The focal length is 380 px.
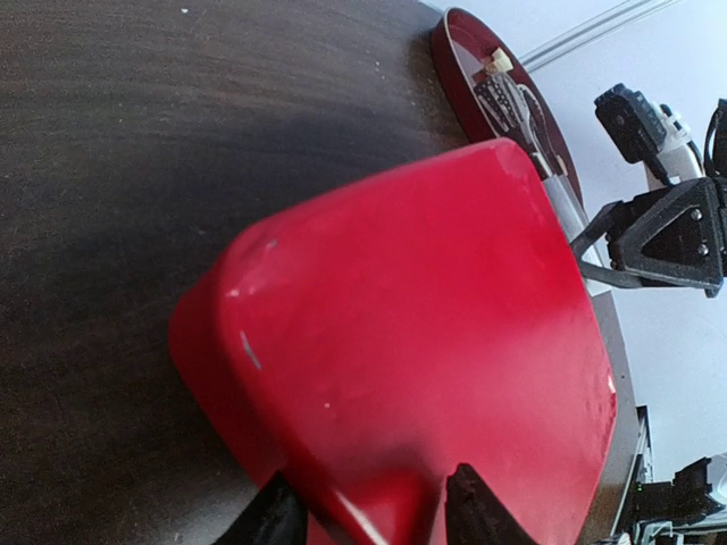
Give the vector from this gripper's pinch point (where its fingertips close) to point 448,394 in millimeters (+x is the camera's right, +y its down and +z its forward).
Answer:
(19, -23, 8)

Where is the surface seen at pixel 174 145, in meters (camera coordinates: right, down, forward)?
(-0.078, -0.054, 0.130)

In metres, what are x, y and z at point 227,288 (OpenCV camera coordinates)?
(-0.028, 0.001, 0.070)

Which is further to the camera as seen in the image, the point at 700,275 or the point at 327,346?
the point at 700,275

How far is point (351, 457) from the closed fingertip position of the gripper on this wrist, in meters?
0.024

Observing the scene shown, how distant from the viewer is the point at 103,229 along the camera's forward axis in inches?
4.14

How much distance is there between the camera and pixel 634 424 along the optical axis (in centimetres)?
52.3

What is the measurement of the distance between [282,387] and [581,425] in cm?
15.3

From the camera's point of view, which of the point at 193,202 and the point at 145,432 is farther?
the point at 193,202

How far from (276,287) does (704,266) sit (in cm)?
23.2

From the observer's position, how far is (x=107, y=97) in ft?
0.368

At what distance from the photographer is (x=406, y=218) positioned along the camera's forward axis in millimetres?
108

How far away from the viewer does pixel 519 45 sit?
1.848ft

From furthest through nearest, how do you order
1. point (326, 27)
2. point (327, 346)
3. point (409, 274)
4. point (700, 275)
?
1. point (326, 27)
2. point (700, 275)
3. point (409, 274)
4. point (327, 346)

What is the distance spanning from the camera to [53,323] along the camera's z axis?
88 mm

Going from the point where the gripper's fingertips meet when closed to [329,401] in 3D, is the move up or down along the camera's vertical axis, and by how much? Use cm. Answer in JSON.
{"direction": "up", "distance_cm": 2.8}

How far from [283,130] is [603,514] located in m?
0.507

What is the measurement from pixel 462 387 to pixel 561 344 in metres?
0.079

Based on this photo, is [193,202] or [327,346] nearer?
[327,346]

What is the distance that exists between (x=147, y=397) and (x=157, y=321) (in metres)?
0.025

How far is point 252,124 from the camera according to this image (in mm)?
158

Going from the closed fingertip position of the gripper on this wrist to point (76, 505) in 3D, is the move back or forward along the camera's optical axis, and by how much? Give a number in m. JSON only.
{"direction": "back", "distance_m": 0.017}

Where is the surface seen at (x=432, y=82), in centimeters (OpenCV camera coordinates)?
(5.1, -17.4, 29.7)

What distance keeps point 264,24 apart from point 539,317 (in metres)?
0.211

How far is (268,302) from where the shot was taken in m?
0.075

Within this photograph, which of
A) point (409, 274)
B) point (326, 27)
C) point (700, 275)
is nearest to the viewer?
point (409, 274)

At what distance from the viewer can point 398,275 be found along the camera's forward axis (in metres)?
0.100
